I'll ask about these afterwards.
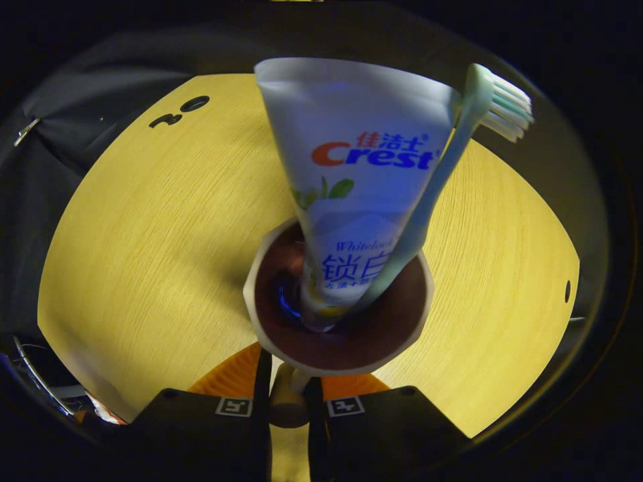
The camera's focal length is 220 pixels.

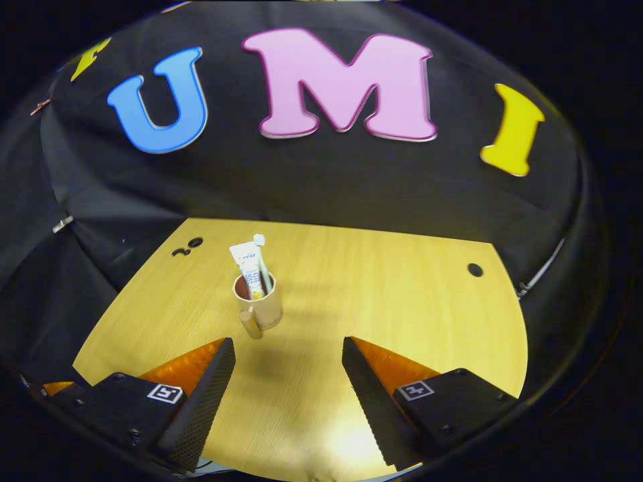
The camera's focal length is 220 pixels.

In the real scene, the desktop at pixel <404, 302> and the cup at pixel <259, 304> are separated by 331 millimetres, point to point.
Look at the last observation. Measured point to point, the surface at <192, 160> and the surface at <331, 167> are 353 millimetres apart.
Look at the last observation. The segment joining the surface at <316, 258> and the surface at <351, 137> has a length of 347 millimetres.
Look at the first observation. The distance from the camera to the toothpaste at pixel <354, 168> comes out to 41 millimetres.
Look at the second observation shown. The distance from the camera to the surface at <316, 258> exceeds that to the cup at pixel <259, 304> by 234 millimetres.
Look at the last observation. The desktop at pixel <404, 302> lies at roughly 460 millimetres from the camera.
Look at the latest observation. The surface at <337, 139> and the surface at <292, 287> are 384 millimetres apart.
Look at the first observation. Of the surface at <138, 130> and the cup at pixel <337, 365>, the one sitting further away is the surface at <138, 130>.
